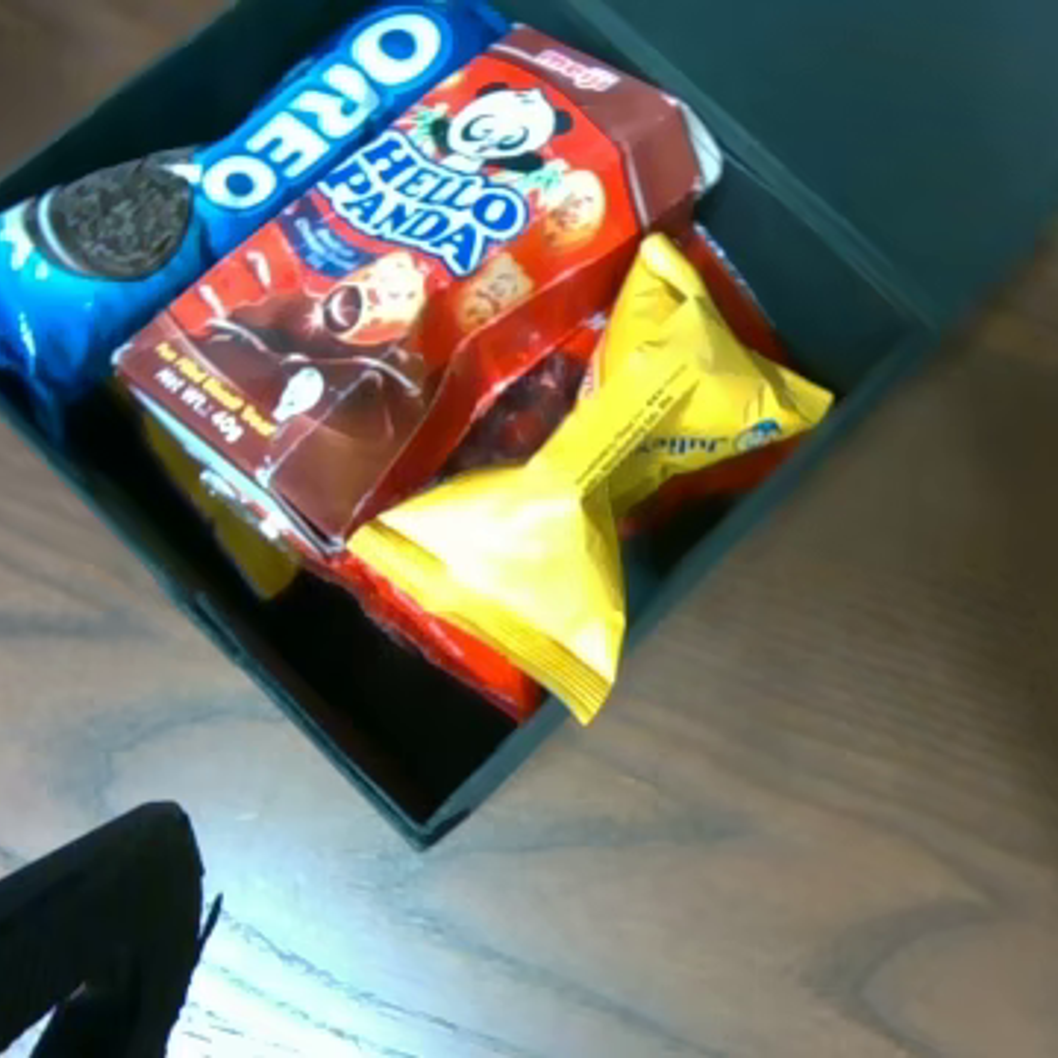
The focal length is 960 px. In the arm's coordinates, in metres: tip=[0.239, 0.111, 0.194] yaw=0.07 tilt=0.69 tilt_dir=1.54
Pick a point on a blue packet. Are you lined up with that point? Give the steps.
Blue packet: at (54, 277)
Spot straight below the gripper: (598, 810)
Error right in the picture ~ -0.132 m
Error up in the picture ~ 0.122 m
Picture right, in the arm's axes = (cos(yaw), sin(yaw)) = (cos(0.07), sin(0.07)) = (0.998, 0.070)
Picture up, in the arm's axes = (-sin(yaw), cos(yaw)) = (-0.070, 0.998)
Move = error right * picture right + error up * picture up = -0.132 * (0.998, 0.070) + 0.122 * (-0.070, 0.998) = (-0.140, 0.113) m
New position = tip + move = (0.239, 0.111) + (-0.140, 0.113) = (0.099, 0.224) m
Distance to move = sqrt((-0.140)**2 + 0.113**2) = 0.180 m
Lined up (within 0.02 m)? 0.180 >= 0.02, so no
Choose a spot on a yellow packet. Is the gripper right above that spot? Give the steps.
Yellow packet: at (498, 545)
Spot straight below the gripper: (598, 810)
Error right in the picture ~ -0.025 m
Error up in the picture ~ 0.058 m
Picture right, in the arm's axes = (cos(yaw), sin(yaw)) = (cos(0.07), sin(0.07)) = (0.998, 0.070)
Picture up, in the arm's axes = (-sin(yaw), cos(yaw)) = (-0.070, 0.998)
Move = error right * picture right + error up * picture up = -0.025 * (0.998, 0.070) + 0.058 * (-0.070, 0.998) = (-0.029, 0.056) m
New position = tip + move = (0.239, 0.111) + (-0.029, 0.056) = (0.210, 0.167) m
Distance to move = sqrt((-0.029)**2 + 0.056**2) = 0.063 m
Lined up (within 0.02 m)? 0.063 >= 0.02, so no
